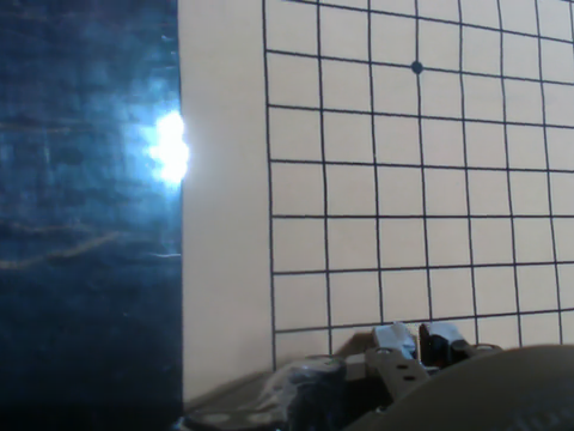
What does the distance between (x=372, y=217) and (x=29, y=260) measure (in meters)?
0.131

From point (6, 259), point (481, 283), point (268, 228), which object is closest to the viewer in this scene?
point (6, 259)

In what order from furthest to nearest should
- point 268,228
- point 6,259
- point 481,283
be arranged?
1. point 481,283
2. point 268,228
3. point 6,259

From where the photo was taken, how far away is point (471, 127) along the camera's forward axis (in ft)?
0.820

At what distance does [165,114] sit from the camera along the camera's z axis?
208 mm

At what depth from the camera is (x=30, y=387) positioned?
7.33 inches

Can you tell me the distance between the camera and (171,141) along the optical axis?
0.208 meters

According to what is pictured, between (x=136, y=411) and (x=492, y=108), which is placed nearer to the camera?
(x=136, y=411)

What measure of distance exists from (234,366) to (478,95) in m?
0.166

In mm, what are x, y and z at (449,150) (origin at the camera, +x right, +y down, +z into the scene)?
(74, -30, 245)

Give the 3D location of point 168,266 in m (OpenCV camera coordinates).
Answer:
(-0.044, 0.019, 0.203)

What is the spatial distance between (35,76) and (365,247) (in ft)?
0.457

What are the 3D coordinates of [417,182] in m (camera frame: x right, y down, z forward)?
(0.058, -0.015, 0.238)

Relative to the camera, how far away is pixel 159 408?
197mm

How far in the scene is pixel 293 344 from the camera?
21.4 centimetres

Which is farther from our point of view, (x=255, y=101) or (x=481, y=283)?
(x=481, y=283)

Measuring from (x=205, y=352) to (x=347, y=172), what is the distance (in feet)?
0.302

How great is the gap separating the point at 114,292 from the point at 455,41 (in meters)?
0.186

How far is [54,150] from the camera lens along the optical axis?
0.195m

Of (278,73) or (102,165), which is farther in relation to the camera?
(278,73)

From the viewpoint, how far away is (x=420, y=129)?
0.241m

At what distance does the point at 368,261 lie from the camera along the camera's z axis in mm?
228

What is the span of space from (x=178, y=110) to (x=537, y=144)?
0.173 m
